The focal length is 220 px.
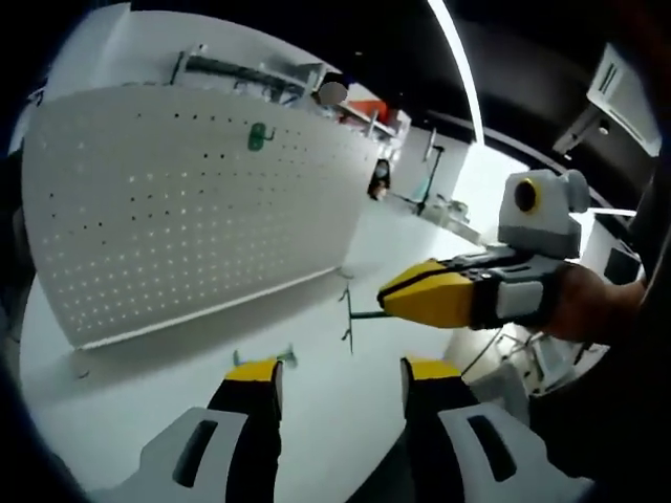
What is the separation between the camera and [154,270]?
247mm

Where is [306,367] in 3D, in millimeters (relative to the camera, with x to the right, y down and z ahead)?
(-53, 185, 337)

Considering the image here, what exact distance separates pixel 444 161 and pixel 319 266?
531.1 cm

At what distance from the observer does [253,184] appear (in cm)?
32.2

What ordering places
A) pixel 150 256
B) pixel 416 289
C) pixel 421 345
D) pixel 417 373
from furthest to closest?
pixel 421 345, pixel 150 256, pixel 416 289, pixel 417 373

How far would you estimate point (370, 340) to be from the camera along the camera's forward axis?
0.437 m

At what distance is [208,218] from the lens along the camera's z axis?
0.288 m

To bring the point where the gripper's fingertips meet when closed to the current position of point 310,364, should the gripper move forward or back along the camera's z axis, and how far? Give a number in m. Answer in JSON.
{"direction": "forward", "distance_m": 0.221}

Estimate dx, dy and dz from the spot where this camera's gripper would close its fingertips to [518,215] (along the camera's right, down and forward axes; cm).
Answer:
(14.4, -8.3, 0.7)

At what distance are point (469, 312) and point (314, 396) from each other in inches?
11.15

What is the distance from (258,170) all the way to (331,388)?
36.4 centimetres

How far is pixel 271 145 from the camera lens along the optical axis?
0.306m

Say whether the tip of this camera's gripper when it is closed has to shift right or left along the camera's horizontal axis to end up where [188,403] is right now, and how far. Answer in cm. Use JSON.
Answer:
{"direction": "left", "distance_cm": 20.3}

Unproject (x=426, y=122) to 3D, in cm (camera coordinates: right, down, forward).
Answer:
(218.1, -335.0, 452.4)

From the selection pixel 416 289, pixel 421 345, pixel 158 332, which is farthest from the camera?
pixel 421 345

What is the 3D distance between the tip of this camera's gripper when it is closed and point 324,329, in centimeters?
32.1

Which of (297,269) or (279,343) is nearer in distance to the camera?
(279,343)

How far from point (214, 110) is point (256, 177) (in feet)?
0.430

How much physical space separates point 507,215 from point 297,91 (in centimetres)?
314.3

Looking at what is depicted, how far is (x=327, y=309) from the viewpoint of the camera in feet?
1.601

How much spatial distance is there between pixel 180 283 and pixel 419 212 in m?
2.225

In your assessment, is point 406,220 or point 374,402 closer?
point 374,402

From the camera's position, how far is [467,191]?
446.0 cm

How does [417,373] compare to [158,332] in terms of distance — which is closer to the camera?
[417,373]

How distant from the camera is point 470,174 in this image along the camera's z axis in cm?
437.9

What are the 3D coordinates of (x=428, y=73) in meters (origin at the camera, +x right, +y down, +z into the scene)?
(1.385, -2.822, 2.369)

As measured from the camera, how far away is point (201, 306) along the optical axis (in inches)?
13.69
